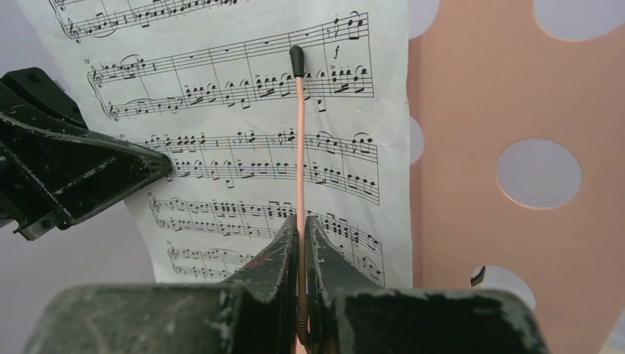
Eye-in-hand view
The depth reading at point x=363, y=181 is 135 millimeters.
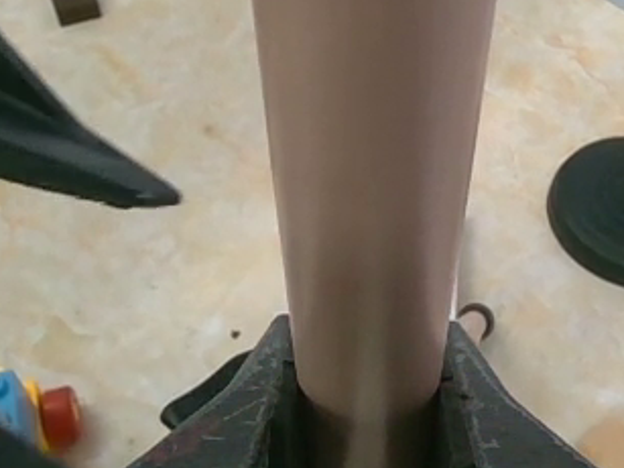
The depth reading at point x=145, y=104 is 588 millimeters.
